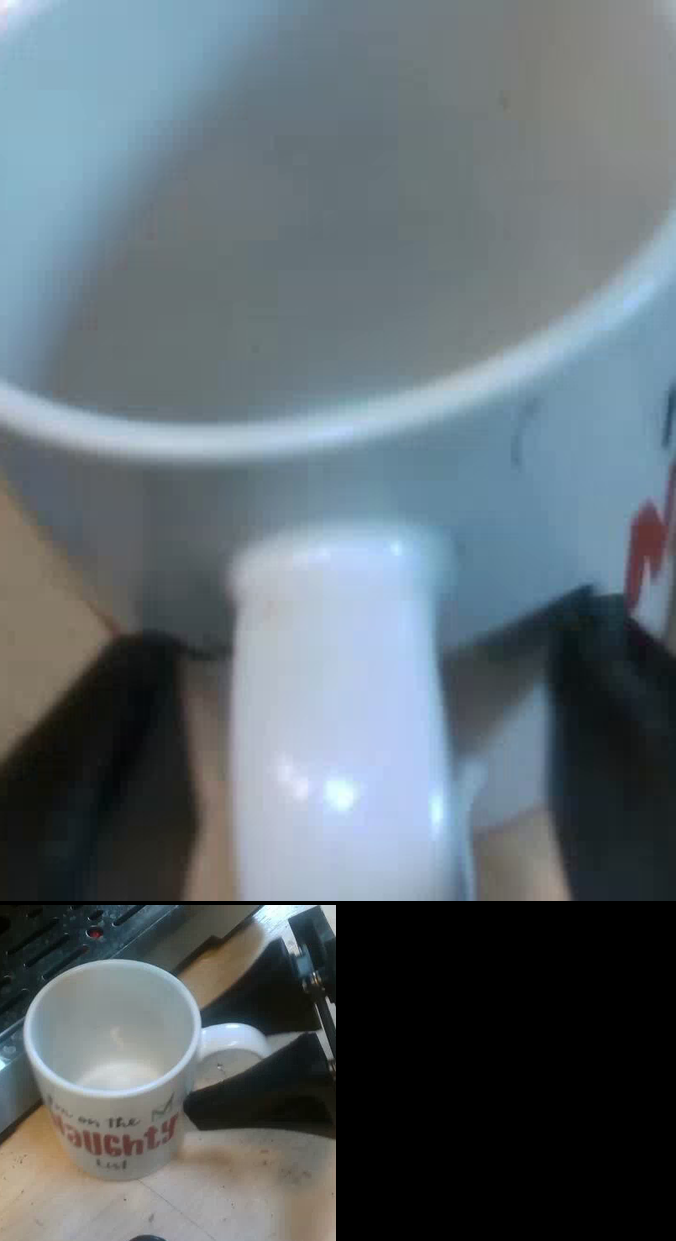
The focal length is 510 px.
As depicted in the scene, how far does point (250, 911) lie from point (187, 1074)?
0.215 meters

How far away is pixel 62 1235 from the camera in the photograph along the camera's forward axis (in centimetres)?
27.0

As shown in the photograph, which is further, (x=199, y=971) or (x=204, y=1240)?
(x=199, y=971)

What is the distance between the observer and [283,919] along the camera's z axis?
0.417 meters

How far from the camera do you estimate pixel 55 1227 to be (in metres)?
0.272

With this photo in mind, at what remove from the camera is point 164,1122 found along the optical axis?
0.811 feet

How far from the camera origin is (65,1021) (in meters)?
0.264

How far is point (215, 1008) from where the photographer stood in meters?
0.290

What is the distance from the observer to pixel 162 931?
32.8 cm

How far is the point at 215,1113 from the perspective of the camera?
0.237 m

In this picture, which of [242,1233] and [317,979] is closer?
[317,979]

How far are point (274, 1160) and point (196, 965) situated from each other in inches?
6.42

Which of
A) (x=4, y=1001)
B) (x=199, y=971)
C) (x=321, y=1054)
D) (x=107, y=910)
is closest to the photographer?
(x=321, y=1054)

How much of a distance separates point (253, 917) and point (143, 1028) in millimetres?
184

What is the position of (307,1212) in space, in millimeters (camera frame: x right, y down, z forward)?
(76, 76, 282)

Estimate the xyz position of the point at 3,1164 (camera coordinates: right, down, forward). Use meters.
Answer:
(-0.094, 0.053, 0.291)

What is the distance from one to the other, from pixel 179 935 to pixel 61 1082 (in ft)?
0.536

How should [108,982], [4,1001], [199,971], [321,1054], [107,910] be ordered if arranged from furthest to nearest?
[199,971]
[107,910]
[4,1001]
[108,982]
[321,1054]

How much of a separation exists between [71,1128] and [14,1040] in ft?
0.210

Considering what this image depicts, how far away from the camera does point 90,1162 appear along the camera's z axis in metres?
0.272

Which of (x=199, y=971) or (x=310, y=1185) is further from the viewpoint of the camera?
(x=199, y=971)

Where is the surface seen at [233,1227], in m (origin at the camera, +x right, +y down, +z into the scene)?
(0.035, 0.083, 0.276)

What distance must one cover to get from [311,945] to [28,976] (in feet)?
0.521
